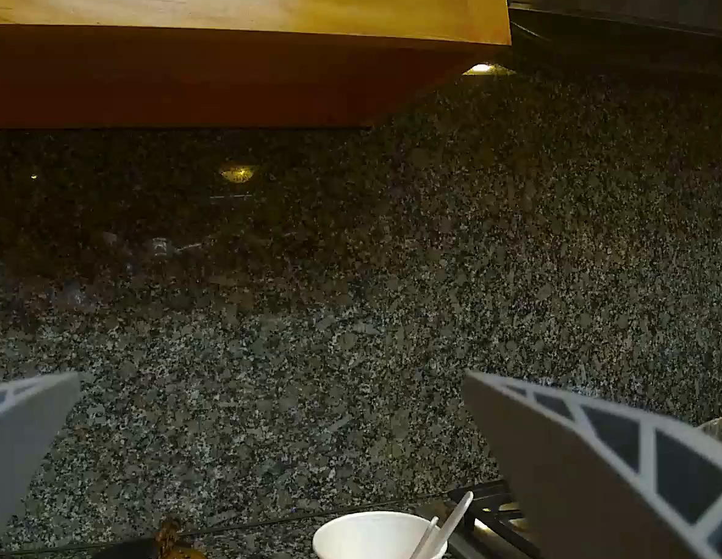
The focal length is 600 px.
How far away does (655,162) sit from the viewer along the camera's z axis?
0.901m

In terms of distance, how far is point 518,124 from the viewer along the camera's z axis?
80.4cm

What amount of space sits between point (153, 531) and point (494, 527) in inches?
14.25

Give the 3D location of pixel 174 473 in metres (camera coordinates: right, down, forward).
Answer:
(-0.198, 0.216, 0.635)

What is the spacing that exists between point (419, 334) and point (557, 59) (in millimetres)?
436

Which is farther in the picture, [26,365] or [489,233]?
[489,233]

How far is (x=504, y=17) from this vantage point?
0.463 metres

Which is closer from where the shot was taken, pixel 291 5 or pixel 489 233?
pixel 291 5

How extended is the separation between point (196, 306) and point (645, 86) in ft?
2.415

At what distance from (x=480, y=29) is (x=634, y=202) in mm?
531

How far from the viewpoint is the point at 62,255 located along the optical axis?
0.586 meters

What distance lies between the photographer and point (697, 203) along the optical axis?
0.935 meters

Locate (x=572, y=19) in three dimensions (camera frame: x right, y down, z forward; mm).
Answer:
(298, -351, 797)

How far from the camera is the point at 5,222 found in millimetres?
562

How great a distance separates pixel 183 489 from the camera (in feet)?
2.098

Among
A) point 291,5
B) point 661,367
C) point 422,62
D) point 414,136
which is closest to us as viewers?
point 291,5

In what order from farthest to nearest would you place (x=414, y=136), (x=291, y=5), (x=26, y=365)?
(x=414, y=136), (x=26, y=365), (x=291, y=5)

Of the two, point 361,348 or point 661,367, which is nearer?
point 361,348

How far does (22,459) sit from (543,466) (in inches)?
3.36

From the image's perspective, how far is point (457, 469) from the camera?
2.523 ft

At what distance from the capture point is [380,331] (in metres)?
0.728

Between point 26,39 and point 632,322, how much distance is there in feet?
2.758

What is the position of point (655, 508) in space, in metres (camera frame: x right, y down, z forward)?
(0.036, 0.028, 0.074)
